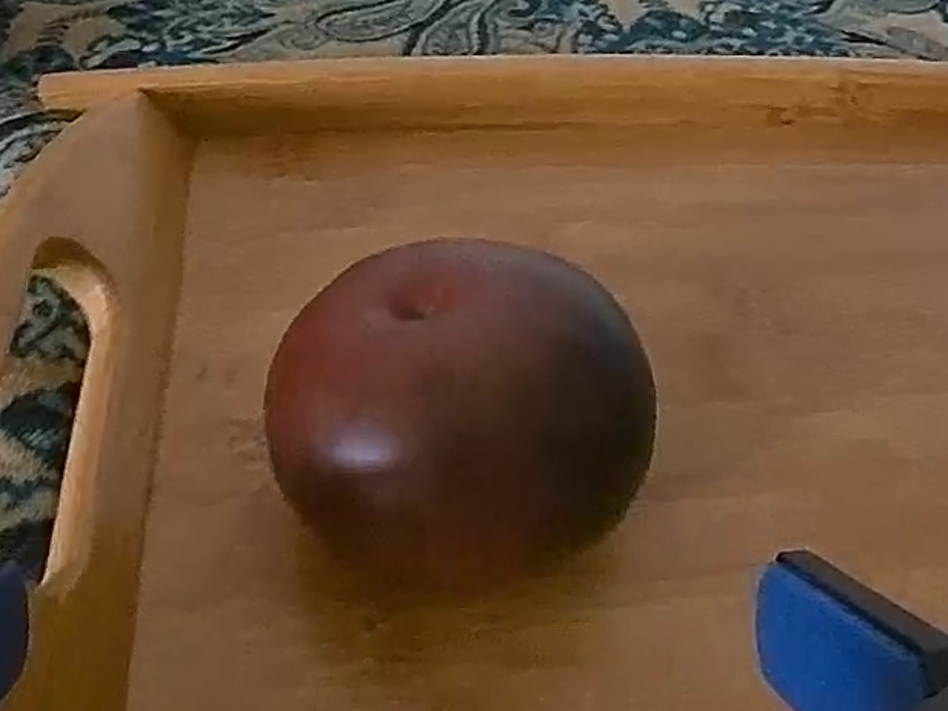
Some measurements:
Carrying the wooden tray seen at x=870, y=274 to the dark red apple means a horizontal move to the left in the frame.
depth from camera, the wooden tray seen at x=870, y=274 vs the dark red apple: farther
Vertical direction in the photo, the dark red apple to the wooden tray seen at x=870, y=274: up.
